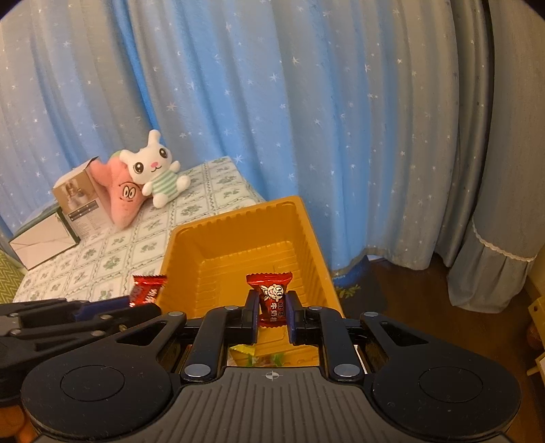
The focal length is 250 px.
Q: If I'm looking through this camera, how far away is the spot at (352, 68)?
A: 668 mm
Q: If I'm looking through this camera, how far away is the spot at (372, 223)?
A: 1114 mm
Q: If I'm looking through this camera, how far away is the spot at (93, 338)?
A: 100 mm
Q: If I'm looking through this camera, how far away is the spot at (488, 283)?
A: 781 mm
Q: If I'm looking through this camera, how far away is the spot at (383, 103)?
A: 746 mm
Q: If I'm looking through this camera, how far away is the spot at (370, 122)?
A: 803 mm
